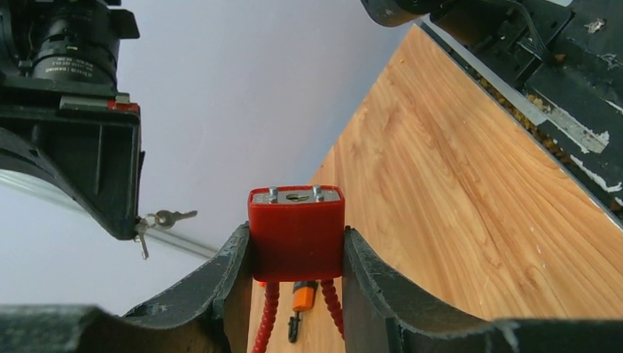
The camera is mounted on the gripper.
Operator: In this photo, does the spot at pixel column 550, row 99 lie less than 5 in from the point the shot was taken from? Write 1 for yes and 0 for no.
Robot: 0
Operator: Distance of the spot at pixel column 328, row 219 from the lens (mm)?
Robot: about 129 mm
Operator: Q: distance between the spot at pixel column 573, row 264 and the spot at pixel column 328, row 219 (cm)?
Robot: about 18 cm
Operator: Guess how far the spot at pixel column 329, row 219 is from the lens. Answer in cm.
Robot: about 13 cm
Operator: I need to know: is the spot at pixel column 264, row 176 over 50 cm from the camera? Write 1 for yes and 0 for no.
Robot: 1
